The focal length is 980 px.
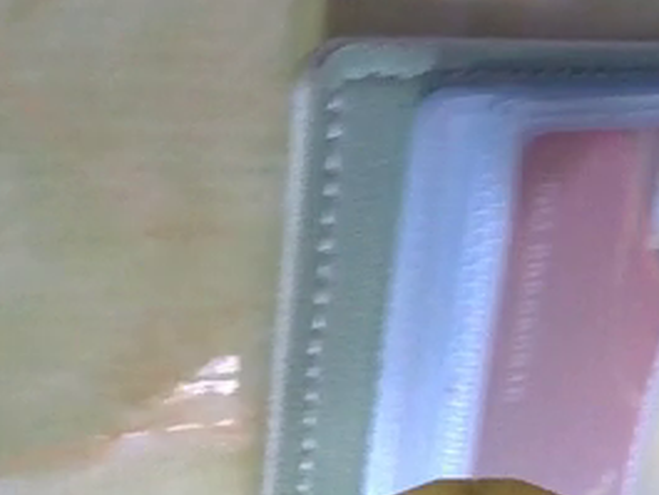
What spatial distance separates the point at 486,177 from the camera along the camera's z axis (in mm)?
102

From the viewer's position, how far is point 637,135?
0.110m

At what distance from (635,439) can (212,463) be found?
0.056 metres

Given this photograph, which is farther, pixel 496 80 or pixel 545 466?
pixel 545 466

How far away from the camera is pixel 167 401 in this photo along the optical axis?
0.355ft

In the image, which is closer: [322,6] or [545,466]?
[322,6]

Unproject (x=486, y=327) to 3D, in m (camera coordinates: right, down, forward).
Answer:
(0.018, 0.009, 0.110)

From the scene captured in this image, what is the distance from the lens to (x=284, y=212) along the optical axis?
0.106 metres

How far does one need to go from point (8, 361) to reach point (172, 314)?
1.6cm

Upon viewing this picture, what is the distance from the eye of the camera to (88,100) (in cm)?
9.3

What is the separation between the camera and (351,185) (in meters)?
0.104

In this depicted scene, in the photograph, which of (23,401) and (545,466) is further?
(545,466)

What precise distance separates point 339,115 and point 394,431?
0.039 m

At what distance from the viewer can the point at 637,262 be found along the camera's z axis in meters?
0.117

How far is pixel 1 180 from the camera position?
0.303 ft

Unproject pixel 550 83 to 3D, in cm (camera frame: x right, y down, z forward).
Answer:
(2.5, -1.8, 10.6)

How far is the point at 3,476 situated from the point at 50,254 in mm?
24

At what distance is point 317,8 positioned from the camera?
98 mm

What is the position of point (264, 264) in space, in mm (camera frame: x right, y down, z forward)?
(-7, 2, 107)

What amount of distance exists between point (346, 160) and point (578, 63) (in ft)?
0.101
